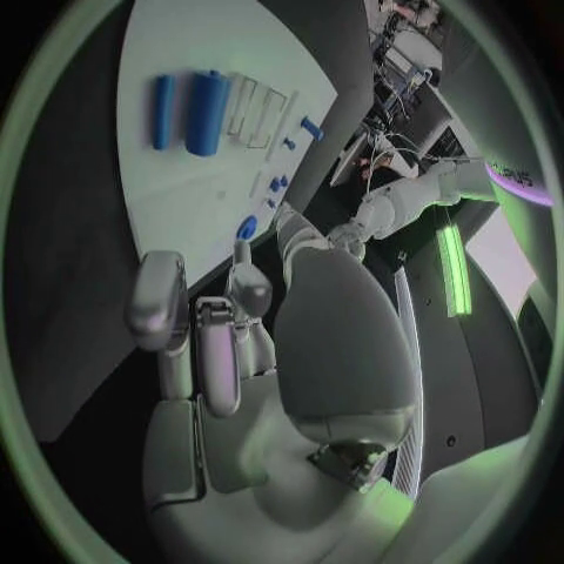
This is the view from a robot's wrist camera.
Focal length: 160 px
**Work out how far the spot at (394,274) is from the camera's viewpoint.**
around 2.741 m

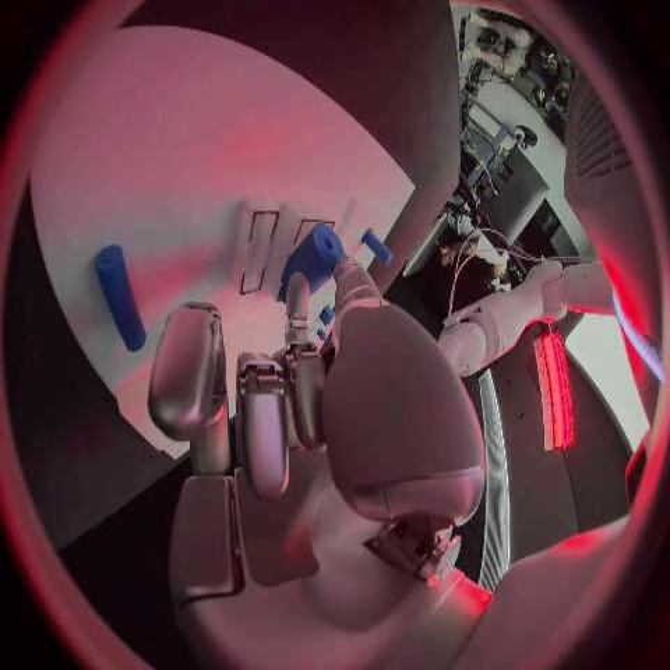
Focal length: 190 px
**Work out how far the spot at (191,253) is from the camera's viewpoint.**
around 0.087 m

